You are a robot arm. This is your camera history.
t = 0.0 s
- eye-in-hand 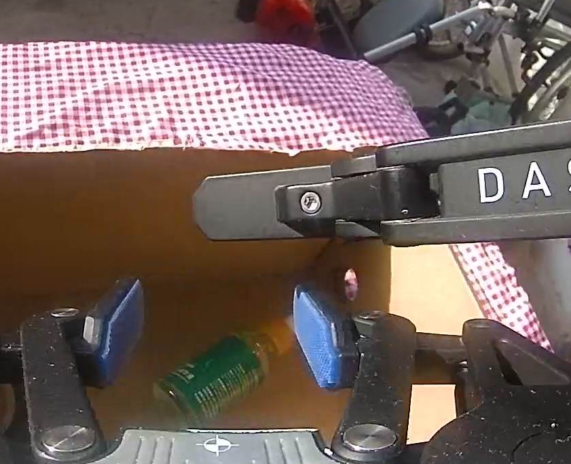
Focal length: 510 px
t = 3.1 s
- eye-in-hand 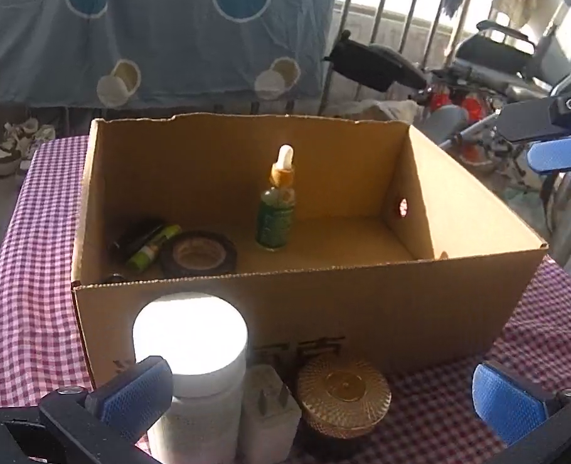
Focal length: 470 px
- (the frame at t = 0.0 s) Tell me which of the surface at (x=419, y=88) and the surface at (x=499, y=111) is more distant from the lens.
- the surface at (x=419, y=88)
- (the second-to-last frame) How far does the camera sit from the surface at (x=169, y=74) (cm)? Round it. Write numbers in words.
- forty centimetres
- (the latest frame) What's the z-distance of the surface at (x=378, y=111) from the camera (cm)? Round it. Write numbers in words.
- one hundred sixty-five centimetres
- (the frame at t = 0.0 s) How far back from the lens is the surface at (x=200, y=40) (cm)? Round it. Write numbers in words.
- one hundred twenty-eight centimetres
